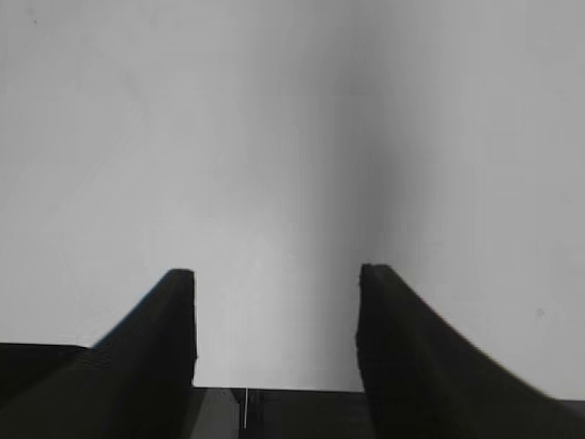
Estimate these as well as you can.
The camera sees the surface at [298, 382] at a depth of 35.3 cm.
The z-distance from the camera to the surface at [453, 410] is 6.9 cm.
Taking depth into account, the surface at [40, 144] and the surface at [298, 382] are 22.9 cm apart.
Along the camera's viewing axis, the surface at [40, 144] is 33.7 cm out.
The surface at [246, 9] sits 33.2 cm from the camera.
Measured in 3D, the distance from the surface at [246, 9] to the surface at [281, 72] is 4.6 cm.
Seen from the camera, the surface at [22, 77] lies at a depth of 33.3 cm.
